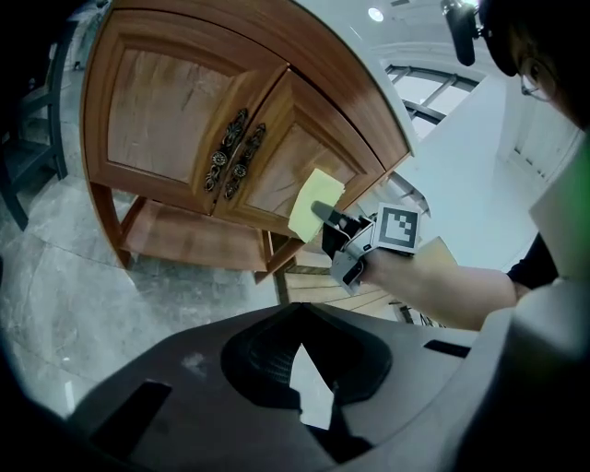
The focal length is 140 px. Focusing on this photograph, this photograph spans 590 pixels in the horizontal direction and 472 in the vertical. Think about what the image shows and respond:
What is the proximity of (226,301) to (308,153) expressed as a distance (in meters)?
0.589

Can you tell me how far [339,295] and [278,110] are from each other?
0.928 meters

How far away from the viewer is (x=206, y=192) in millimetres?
209

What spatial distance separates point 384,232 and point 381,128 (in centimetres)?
18.5

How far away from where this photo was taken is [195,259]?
1.336 ft

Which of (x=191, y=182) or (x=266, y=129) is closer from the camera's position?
(x=266, y=129)

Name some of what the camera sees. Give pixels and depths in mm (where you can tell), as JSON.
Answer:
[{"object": "low shelf", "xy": [184, 241], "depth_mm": 408}, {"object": "cloth", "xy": [308, 215], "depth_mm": 278}, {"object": "wooden cabinet", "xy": [174, 111]}]

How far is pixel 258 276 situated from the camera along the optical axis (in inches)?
24.39

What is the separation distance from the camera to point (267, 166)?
0.701 feet

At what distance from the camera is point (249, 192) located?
0.242 meters

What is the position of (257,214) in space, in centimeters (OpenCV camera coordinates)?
(-8.5, -4.5, 29.1)

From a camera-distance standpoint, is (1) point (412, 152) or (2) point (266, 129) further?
(1) point (412, 152)

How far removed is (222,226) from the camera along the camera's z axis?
1.763 feet

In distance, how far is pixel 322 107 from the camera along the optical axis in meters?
0.152

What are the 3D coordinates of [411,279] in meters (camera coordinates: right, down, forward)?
(0.161, 0.063, 0.159)

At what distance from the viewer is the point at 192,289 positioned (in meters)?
0.441

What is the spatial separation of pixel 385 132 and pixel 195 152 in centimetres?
31.7

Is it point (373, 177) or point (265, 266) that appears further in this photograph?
point (265, 266)
